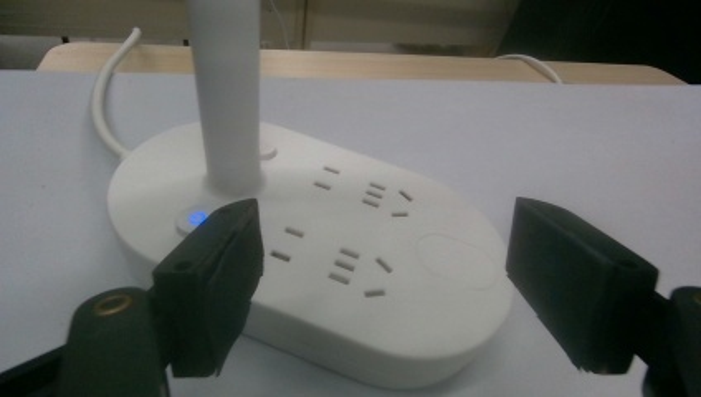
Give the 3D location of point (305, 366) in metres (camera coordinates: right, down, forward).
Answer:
(-0.018, 0.066, 0.140)

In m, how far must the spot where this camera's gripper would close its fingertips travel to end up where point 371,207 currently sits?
0.052

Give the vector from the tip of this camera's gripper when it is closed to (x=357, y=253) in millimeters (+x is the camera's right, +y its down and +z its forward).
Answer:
(-7, 15, 32)

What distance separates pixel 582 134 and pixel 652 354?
1.006ft

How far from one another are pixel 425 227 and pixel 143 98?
0.213 meters

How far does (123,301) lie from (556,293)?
0.286ft

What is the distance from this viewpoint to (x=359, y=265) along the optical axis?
14.1 cm

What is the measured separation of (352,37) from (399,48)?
0.760 feet

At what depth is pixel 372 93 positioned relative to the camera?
30.4 centimetres

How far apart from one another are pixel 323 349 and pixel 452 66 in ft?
1.259

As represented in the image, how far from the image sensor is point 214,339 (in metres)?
0.068

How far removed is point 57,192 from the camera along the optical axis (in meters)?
0.181

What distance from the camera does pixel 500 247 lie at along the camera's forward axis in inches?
6.37

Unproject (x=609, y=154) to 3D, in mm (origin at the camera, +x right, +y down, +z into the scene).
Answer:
(217, -37, 299)

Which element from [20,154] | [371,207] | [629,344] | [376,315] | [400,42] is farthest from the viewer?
[400,42]

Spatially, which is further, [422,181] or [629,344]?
[422,181]

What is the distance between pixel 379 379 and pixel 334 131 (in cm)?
17.0

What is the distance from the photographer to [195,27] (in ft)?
0.363

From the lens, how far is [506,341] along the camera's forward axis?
0.530 ft

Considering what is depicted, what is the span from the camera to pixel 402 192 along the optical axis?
0.176 m

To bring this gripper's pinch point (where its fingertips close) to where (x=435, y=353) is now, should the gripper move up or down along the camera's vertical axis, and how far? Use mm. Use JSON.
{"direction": "down", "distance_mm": 45}

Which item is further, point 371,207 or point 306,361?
point 371,207

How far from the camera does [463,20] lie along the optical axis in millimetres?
1455

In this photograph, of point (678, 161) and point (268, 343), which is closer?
point (268, 343)

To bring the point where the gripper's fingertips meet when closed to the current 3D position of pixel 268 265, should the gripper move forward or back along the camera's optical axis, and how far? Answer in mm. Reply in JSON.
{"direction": "forward", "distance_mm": 21}

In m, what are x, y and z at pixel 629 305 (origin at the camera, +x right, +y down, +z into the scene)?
(0.051, 0.019, 0.065)

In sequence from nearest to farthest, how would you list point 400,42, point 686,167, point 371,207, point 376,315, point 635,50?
point 376,315 < point 371,207 < point 686,167 < point 635,50 < point 400,42
